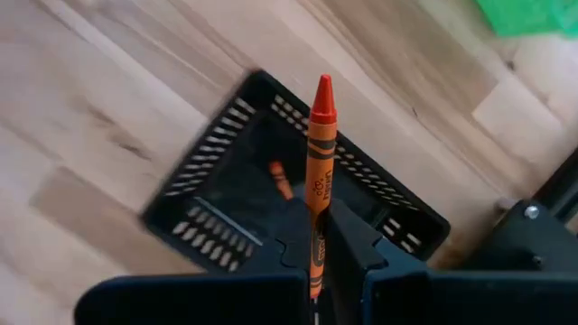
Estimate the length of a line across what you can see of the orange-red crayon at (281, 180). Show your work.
Physical size ≈ 3.1 cm
Opposite edges: (273, 162), (289, 199)
Apparent size = √((289 − 273)² + (199 − 162)²) = 40 px
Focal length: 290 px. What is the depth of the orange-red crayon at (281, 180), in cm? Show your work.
Distance from the camera = focal length × physical size / apparent size = 290 × 3.1 / 40 = 22.5 cm
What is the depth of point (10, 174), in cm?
20.8
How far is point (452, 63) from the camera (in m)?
0.22
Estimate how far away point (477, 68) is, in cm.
22.2
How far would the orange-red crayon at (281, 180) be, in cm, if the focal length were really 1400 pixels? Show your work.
Distance from the camera = focal length × physical size / apparent size = 1400 × 3.1 / 40 = 108.5 cm
